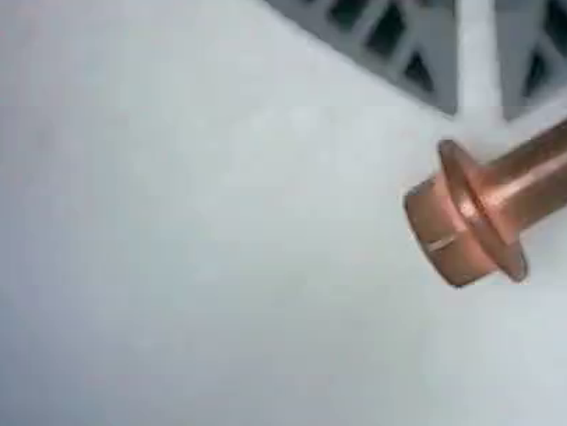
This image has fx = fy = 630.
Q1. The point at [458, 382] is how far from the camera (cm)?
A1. Approximately 17.8 cm.

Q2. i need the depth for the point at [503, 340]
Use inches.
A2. It's 7.1 in away.

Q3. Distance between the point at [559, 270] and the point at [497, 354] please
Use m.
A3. Approximately 0.033 m.

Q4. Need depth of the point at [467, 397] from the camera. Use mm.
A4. The depth is 176 mm.

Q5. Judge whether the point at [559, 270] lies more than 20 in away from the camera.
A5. no

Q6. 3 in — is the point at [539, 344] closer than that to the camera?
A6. no

